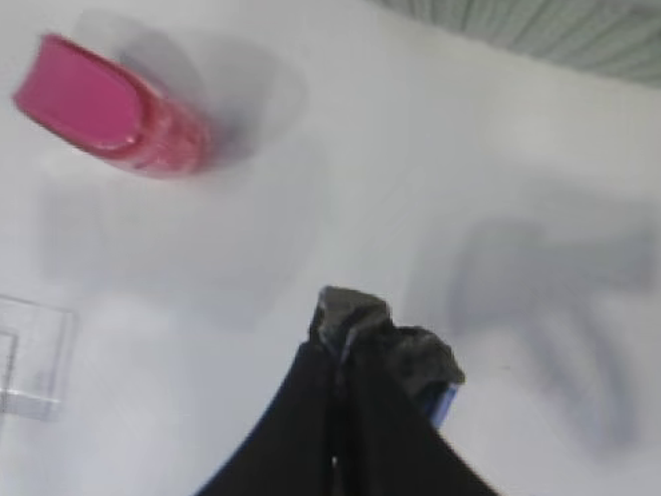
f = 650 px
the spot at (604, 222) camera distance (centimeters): 15.8
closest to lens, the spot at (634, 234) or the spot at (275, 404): spot at (275, 404)
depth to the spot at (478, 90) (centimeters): 15.9
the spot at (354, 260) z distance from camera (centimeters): 16.5
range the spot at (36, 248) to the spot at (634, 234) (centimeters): 15.0
